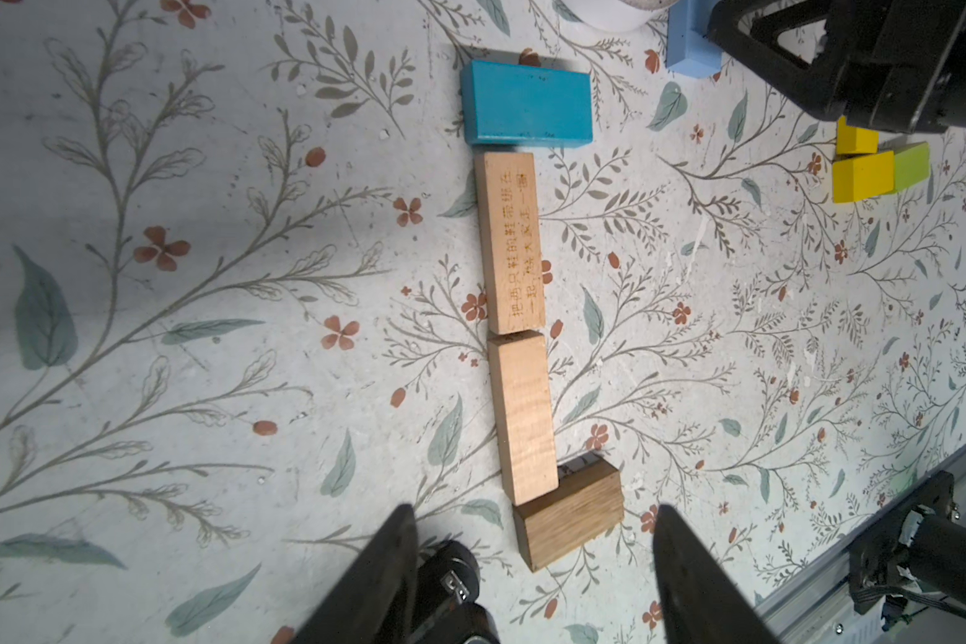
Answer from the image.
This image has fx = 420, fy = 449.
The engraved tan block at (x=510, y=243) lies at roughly 18.5 centimetres from the camera.
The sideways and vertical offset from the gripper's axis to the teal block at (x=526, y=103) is 0.3 centimetres left and 7.4 centimetres up.
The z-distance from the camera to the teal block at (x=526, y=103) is 17.9 centimetres.
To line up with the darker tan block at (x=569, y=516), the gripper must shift right.
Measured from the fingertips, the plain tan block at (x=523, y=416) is 10.0 centimetres away.
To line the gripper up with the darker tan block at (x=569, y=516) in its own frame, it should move 1.9 centimetres right and 10.3 centimetres down.
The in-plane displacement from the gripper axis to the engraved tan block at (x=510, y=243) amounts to 1.0 centimetres left and 2.2 centimetres up.
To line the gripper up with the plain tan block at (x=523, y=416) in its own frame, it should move 0.5 centimetres left and 5.0 centimetres down.
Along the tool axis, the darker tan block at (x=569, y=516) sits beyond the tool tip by 7.8 centimetres.
